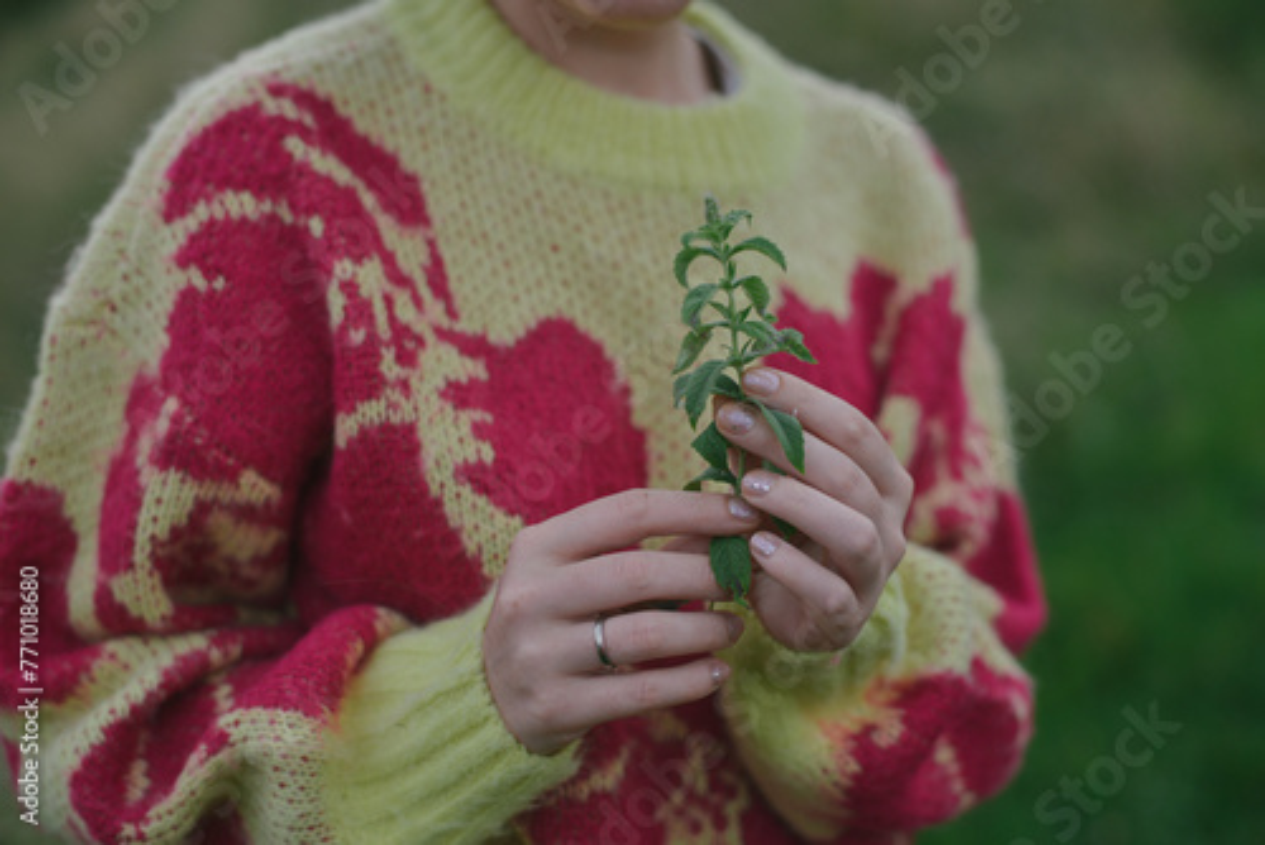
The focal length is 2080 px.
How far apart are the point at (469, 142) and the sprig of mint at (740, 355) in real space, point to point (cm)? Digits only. 20.8
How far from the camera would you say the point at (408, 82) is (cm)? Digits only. 86.5
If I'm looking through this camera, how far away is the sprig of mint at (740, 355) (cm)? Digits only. 71.3
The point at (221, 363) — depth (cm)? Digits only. 80.7
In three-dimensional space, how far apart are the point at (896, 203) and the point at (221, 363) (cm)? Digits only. 34.4
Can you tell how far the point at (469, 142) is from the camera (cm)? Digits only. 86.6
